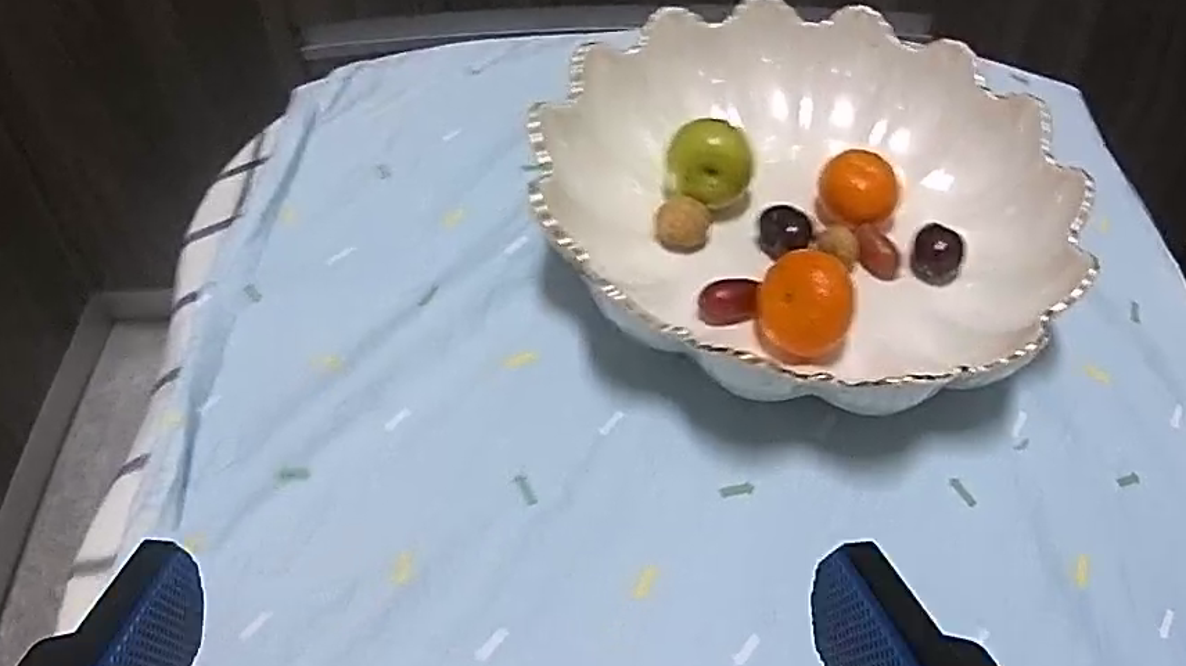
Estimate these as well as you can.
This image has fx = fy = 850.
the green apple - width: 46 mm.
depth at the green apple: 422 mm.
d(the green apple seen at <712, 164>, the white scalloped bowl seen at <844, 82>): 126 mm.
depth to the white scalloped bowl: 470 mm.
